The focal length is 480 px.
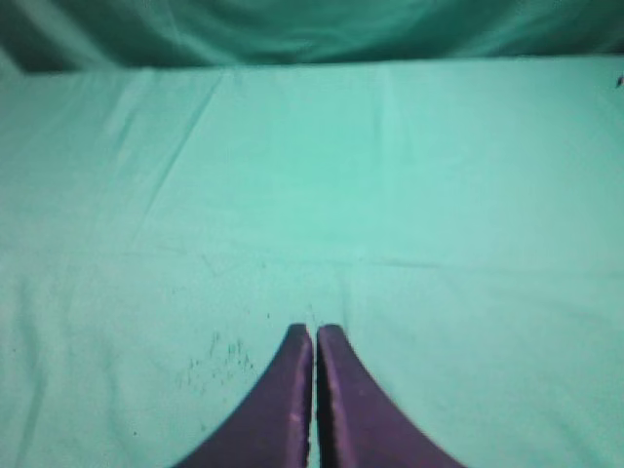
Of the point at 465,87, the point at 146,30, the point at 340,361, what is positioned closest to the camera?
the point at 340,361

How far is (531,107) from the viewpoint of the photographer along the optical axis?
1.775 ft

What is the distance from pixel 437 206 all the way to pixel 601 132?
0.202m

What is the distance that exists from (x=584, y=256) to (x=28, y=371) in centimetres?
44.9

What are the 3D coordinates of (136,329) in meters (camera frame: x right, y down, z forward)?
(-0.145, 0.092, 0.392)

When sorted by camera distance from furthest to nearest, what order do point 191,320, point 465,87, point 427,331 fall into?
point 465,87, point 191,320, point 427,331

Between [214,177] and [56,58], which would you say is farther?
[56,58]

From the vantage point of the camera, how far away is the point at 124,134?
61.3cm

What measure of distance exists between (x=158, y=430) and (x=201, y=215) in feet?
0.693

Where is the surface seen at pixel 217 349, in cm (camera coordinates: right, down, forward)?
(-7.4, 10.2, 36.9)

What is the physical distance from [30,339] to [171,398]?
14.4 cm

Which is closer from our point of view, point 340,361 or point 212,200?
point 340,361

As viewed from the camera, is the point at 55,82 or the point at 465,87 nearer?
the point at 465,87

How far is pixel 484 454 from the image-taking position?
0.295 meters

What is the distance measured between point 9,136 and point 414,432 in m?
0.730

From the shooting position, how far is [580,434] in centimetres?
29.6

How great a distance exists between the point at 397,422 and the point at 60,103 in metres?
0.755

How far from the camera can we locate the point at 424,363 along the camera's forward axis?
340 mm

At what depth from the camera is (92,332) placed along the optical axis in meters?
0.395

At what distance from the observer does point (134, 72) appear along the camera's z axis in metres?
0.738

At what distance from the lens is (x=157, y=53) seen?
713 millimetres

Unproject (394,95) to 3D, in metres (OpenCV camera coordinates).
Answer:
(0.100, -0.151, 0.596)

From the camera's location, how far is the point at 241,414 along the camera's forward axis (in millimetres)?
77
